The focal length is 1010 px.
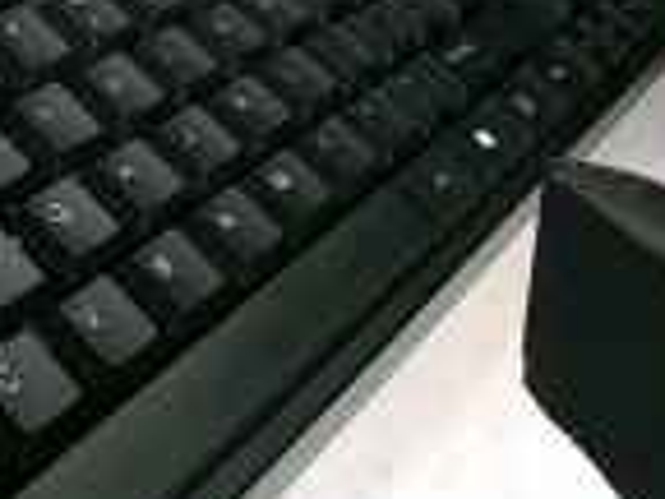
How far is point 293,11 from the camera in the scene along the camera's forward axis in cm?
24.3

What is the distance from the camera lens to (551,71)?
284mm

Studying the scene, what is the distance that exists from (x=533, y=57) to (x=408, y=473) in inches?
5.42

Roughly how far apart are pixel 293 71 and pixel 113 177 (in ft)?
0.20

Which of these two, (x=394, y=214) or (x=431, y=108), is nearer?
(x=394, y=214)

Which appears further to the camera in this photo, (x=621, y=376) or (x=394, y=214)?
(x=394, y=214)

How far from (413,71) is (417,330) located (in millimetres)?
66

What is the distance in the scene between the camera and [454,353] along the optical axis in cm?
22.9

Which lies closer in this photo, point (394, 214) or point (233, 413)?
point (233, 413)

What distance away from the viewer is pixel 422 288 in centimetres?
21.3

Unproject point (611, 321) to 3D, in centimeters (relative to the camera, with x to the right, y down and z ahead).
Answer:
(2.2, 0.6, 8.8)

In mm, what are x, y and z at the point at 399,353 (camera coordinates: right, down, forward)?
(13, 22, 221)

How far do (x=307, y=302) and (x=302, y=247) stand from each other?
0.055 feet

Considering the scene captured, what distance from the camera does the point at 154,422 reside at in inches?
6.36

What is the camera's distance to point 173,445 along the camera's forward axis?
161mm

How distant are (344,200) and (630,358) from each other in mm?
132

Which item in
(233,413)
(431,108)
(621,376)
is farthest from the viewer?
(431,108)

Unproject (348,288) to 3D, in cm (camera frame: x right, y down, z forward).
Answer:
(0.2, 0.7, 20.0)

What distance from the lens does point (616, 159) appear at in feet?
1.01

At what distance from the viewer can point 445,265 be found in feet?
0.73

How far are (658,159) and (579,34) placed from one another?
45 millimetres

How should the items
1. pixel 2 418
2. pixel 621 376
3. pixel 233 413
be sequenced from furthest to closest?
pixel 233 413, pixel 2 418, pixel 621 376

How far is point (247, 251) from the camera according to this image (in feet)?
0.62
